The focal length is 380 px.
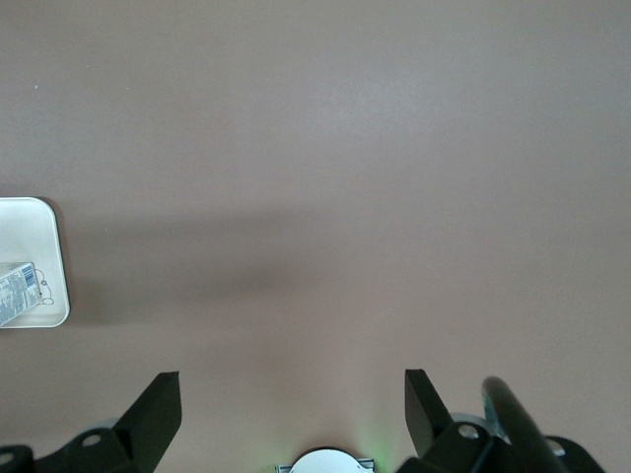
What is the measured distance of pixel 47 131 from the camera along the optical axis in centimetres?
58.2

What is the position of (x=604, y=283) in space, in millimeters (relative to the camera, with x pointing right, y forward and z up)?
(494, 651, -78)

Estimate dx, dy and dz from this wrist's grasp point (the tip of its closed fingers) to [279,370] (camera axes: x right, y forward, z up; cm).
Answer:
(-5.8, 51.8, -17.7)

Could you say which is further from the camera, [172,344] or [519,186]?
[172,344]

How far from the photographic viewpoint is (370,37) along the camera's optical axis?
1.829 ft

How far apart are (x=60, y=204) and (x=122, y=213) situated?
0.326 feet

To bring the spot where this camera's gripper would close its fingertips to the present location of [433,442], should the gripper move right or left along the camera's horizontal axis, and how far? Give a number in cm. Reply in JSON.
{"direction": "right", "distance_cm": 4.3}

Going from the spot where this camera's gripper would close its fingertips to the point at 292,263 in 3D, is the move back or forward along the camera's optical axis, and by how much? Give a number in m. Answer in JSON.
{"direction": "forward", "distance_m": 0.473}

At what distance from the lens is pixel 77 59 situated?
1.835 ft

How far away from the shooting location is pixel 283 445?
0.720 metres

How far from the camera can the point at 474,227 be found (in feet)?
2.053

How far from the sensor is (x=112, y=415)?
70.0 cm

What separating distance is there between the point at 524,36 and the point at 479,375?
22.24 inches

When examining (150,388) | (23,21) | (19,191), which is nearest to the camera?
(150,388)

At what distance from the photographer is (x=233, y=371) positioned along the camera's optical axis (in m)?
0.682

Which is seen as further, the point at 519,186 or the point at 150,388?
the point at 519,186

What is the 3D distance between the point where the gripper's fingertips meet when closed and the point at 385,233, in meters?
0.483

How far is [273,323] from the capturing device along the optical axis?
661 millimetres

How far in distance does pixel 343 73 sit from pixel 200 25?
0.219 metres

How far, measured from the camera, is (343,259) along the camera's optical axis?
0.636 metres

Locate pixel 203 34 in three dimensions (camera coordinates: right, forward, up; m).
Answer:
(-0.167, 0.554, 0.297)

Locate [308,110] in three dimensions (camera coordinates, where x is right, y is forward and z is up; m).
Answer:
(-0.015, 0.580, 0.194)

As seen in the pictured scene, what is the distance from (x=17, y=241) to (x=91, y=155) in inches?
7.50

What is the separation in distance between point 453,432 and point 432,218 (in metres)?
0.544

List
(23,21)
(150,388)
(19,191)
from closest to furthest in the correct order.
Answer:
(150,388) < (23,21) < (19,191)

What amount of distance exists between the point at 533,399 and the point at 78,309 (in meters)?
0.834

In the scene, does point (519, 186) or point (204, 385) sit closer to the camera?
point (519, 186)
